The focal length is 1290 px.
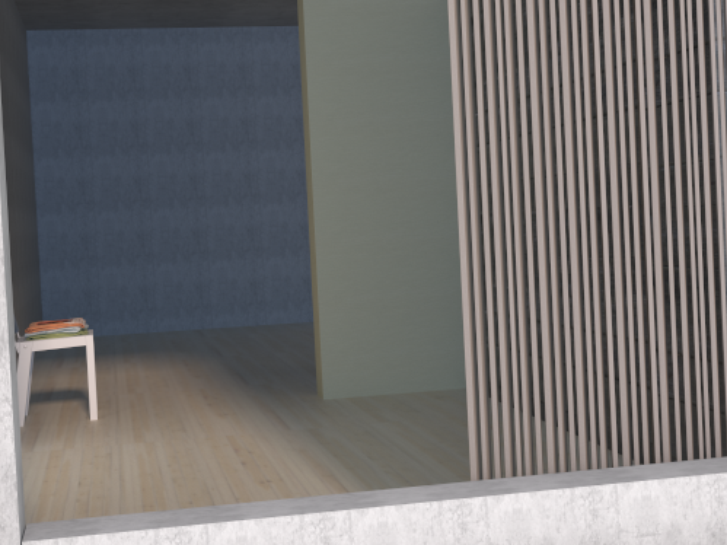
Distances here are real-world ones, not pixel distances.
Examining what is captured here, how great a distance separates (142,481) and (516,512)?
2131 mm

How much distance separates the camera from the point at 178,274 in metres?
11.9

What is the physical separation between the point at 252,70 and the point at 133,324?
2.57 meters

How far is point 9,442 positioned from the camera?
113 inches

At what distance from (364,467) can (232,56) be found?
25.0 ft

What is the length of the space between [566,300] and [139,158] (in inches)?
350

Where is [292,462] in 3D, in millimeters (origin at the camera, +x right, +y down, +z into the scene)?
(-279, 746, 5090)

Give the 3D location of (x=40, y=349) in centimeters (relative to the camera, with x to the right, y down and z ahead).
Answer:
(-161, 38, 646)

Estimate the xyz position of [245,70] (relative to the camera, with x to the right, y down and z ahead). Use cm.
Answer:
(-109, -187, 1194)

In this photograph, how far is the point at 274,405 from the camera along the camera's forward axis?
6.70 meters

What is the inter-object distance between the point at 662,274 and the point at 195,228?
28.9 ft

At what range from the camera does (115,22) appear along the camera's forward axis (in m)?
11.3

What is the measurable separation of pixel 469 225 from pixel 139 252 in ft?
28.8

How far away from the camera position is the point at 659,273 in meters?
3.40

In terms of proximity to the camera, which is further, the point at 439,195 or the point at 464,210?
the point at 439,195

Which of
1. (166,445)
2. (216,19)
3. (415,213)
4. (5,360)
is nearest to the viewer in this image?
(5,360)

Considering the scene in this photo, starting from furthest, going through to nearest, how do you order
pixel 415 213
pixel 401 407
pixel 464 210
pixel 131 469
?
pixel 415 213 → pixel 401 407 → pixel 131 469 → pixel 464 210

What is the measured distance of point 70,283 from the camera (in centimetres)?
1170

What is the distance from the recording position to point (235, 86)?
1193 cm

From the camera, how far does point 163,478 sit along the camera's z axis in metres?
4.91

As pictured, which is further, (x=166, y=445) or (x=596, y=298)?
(x=166, y=445)

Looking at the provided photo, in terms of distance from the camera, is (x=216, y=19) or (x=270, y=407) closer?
(x=270, y=407)

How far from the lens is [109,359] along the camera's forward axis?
958 cm
